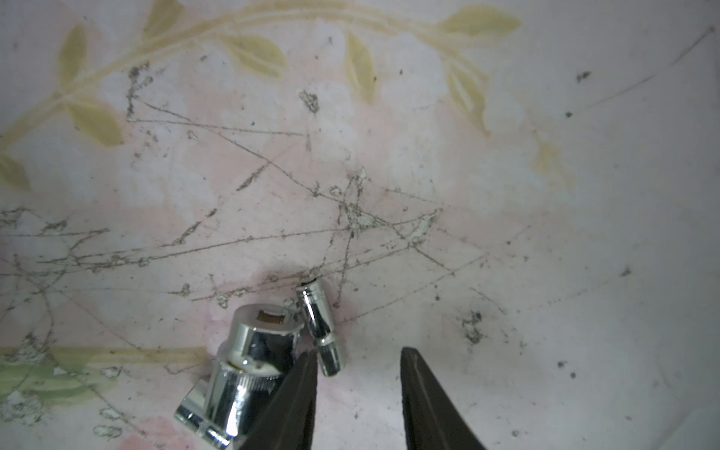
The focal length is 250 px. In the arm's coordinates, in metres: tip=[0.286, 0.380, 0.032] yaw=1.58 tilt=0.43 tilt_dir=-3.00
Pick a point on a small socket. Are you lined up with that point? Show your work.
Small socket: at (321, 331)
Where the gripper would land: (360, 341)
Offset right in the image ≈ -0.015 m
Offset up in the image ≈ 0.007 m
Image right, in the arm's axes = (cos(yaw), sin(yaw)) = (cos(1.58), sin(1.58)) = (-0.009, 1.000)
Image up, in the arm's axes = (-sin(yaw), cos(yaw)) = (-1.000, -0.009)
Move = offset right · image right + offset up · image up = -0.015 · (-0.009, 1.000) + 0.007 · (-1.000, -0.009) = (-0.007, -0.015) m
Goal = tip + move = (0.286, 0.380) + (-0.007, -0.015) = (0.279, 0.365) m
Distance to move = √((-0.007)² + (-0.015)²) = 0.017 m
Lined up (within 0.02 m)? 0.017 < 0.02, so yes
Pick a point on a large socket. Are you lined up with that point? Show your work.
Large socket: at (249, 362)
Where the gripper would land: (360, 341)
Offset right in the image ≈ -0.039 m
Offset up in the image ≈ 0.001 m
Image right, in the arm's axes = (cos(yaw), sin(yaw)) = (cos(1.58), sin(1.58)) = (-0.009, 1.000)
Image up, in the arm's axes = (-sin(yaw), cos(yaw)) = (-1.000, -0.009)
Move = offset right · image right + offset up · image up = -0.039 · (-0.009, 1.000) + 0.001 · (-1.000, -0.009) = (-0.001, -0.039) m
Goal = tip + move = (0.286, 0.380) + (-0.001, -0.039) = (0.285, 0.341) m
Distance to move = √((-0.001)² + (-0.039)²) = 0.039 m
Lined up (within 0.02 m)? 0.039 ≥ 0.02, so no
